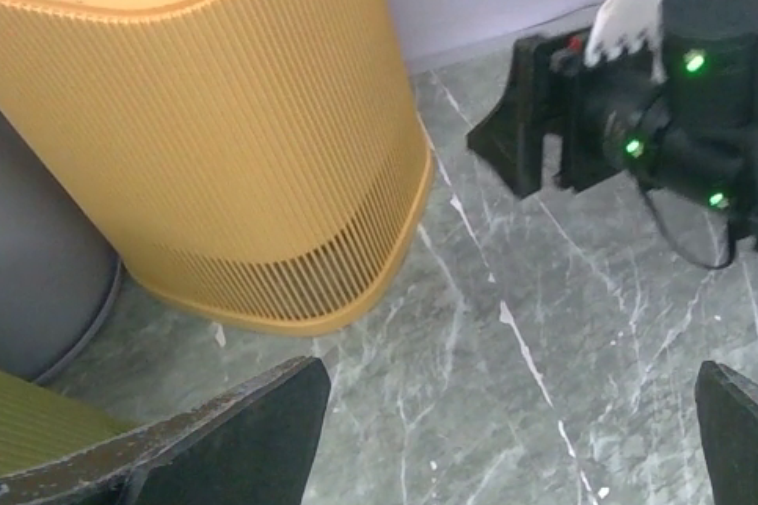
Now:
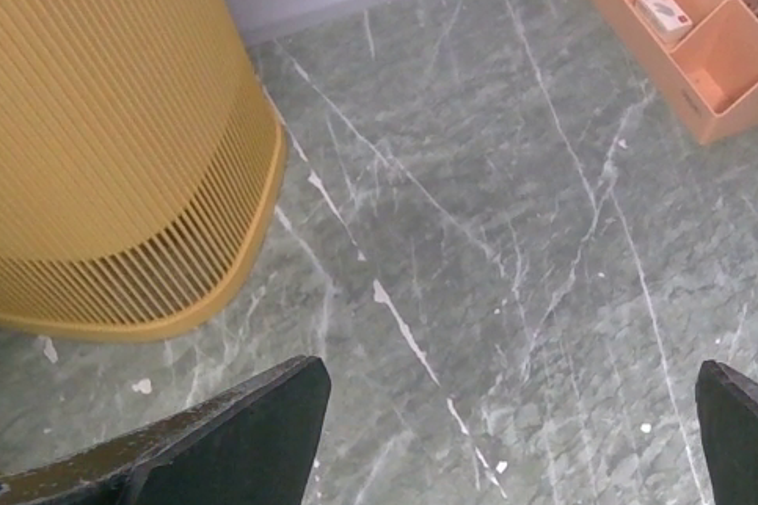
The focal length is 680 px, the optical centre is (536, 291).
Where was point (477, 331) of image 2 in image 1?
[593, 360]
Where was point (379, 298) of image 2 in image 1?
[504, 319]
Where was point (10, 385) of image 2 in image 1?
[186, 361]
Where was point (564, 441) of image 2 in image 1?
[665, 475]
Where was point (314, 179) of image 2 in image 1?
[455, 202]
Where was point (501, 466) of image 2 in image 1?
[603, 491]
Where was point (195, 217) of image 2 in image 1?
[353, 233]
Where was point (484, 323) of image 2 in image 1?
[599, 353]
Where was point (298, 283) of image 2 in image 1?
[433, 297]
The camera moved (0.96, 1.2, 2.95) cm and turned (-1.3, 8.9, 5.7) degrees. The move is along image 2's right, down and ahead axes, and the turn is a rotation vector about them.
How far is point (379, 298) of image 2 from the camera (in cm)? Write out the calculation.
Match in image 1: (504, 319)
Lens distortion: small
Corrected for the turn = (504, 319) rotated by (1.3, -8.9, -5.7) degrees = (399, 312)
Parallax in x = 399 - 379 = 20 px
Pixels from centre = 399 - 536 = -137 px
Depth = (focal length × move right - pixels from centre × move ahead) / parallax = (680 × 0.96 - (-137) × 2.95) / 20 = (652.8 - (-404.15)) / 20 = 1056.95 / 20 = 52.8 cm
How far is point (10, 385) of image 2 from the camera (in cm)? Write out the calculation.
Match in image 1: (186, 361)
Lens distortion: too large to triangulate
Depth by eye ≈ 46.6 cm
